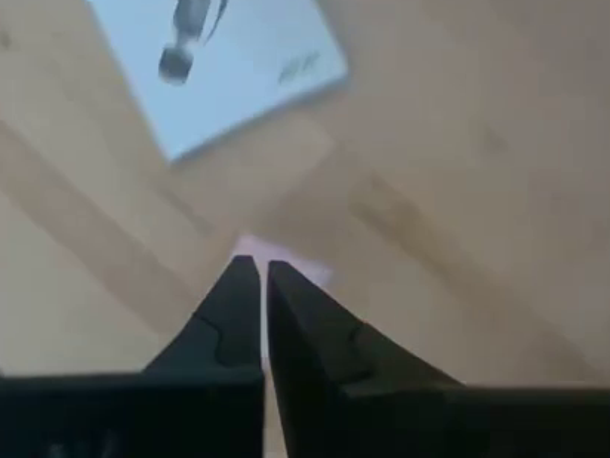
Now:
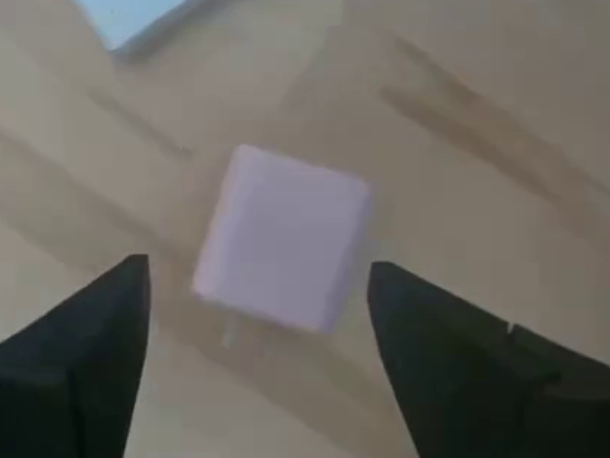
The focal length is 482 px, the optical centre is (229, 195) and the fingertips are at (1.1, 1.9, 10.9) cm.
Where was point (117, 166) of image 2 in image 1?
[160, 234]
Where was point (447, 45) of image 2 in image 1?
[404, 179]
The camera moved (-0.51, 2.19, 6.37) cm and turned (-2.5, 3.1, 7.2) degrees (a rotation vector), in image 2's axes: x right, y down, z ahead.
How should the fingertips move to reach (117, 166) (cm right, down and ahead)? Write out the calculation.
In image 1: (160, 234)
Lens distortion: small
Without the rotation = (160, 234) rotated by (2.5, -3.1, -7.2) degrees = (138, 223)
Disparity in y = 223 - 166 = 57 px
Pixels from centre = 223 - 195 = 28 px
Depth = (focal length * move down - pixels from centre * move ahead) / disparity = (482 * 2.19 - 28 * 6.37) / 57 = (1055.58 - 178.36) / 57 = 877.22 / 57 = 15.4 cm
Right of the camera = (x - centre x) * depth / focal length = (117 - 229) * 15.4 / 482 = -3.6 cm
Down from the camera = (y - centre y) * depth / focal length = (166 - 195) * 15.4 / 482 = -0.9 cm
From the fingertips = (right, down, depth) - fingertips = (-3.6, -0.9, 15.4) - (1.1, 1.9, 10.9) = (-4.7, -2.8, 4.5) cm
Between the fingers? no
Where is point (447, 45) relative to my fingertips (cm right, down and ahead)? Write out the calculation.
In image 1: (404, 179)
Lens distortion: small
Without the rotation = (404, 179) rotated by (2.5, -3.1, -7.2) degrees = (371, 139)
Disparity in y = 139 - 45 = 94 px
Pixels from centre = 139 - 195 = -56 px
Depth = (focal length * move down - pixels from centre * move ahead) / disparity = (482 * 2.19 - (-56) * 6.37) / 94 = (1055.58 - (-356.72)) / 94 = 1412.3 / 94 = 15.0 cm
Right of the camera = (x - centre x) * depth / focal length = (447 - 229) * 15.0 / 482 = 6.8 cm
Down from the camera = (y - centre y) * depth / focal length = (45 - 195) * 15.0 / 482 = -4.7 cm
From the fingertips = (right, down, depth) - fingertips = (6.8, -4.7, 15.0) - (1.1, 1.9, 10.9) = (5.7, -6.6, 4.1) cm
Between the fingers? no
